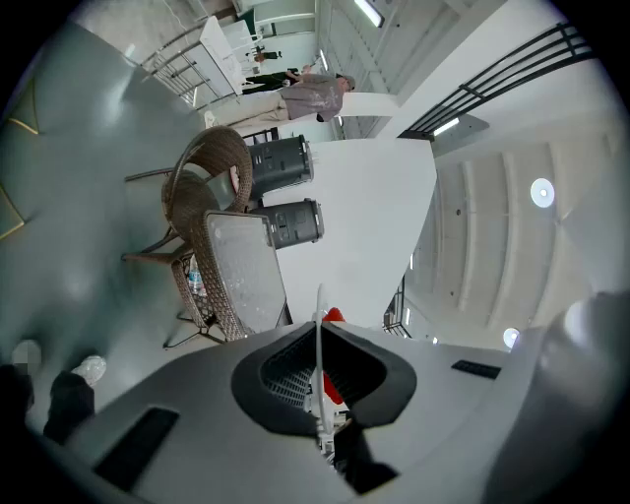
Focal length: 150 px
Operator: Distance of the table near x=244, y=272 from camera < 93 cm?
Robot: yes
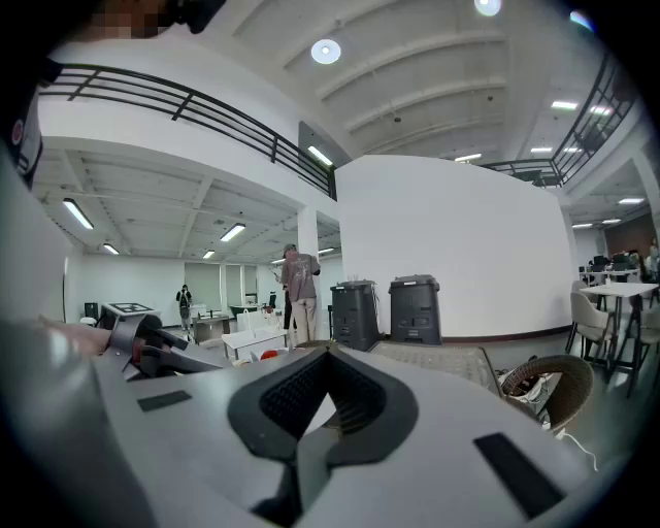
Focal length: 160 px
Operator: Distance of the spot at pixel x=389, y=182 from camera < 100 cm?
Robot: no
